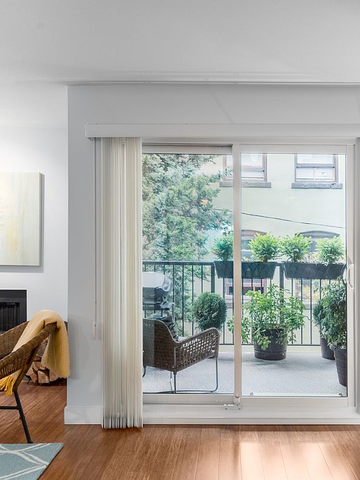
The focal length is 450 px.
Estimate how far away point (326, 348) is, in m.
3.615
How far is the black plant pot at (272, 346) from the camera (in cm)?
362.5
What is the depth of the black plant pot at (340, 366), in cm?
360.9
